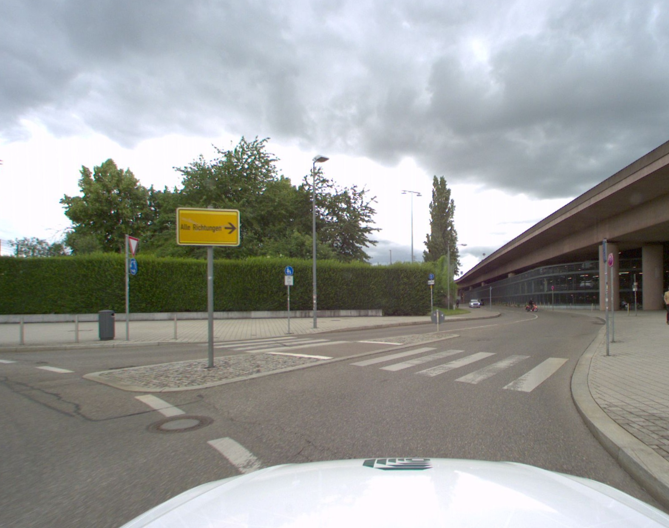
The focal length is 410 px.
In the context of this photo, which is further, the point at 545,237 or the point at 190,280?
the point at 545,237

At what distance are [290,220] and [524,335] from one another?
80.1ft

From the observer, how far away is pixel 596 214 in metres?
41.2

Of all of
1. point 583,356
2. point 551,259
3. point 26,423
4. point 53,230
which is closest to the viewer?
point 26,423

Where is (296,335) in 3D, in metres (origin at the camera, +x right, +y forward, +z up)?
(-1.51, 17.86, -3.06)

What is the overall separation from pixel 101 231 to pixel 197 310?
1663 centimetres

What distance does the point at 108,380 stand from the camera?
327 inches

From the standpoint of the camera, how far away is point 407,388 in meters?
6.90

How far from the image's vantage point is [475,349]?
1161 centimetres

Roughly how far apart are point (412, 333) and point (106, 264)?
19529mm

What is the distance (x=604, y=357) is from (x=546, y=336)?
6.01 metres

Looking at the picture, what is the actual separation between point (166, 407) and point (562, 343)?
11.7 meters

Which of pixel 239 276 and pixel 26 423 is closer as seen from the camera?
pixel 26 423

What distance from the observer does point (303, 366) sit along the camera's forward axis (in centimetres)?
944

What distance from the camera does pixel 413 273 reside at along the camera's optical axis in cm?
3101

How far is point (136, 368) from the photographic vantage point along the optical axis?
389 inches

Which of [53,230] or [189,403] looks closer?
[189,403]

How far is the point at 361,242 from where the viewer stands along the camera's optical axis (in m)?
35.9

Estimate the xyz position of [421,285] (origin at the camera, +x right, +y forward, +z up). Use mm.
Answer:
(6789, 31040, -1636)

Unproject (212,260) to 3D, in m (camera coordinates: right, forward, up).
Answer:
(-7.77, 28.58, 0.10)

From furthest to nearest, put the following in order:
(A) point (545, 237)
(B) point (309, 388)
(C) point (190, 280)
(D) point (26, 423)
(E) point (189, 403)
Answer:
(A) point (545, 237) > (C) point (190, 280) > (B) point (309, 388) > (E) point (189, 403) > (D) point (26, 423)

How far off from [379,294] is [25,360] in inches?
856

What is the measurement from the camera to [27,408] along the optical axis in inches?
250
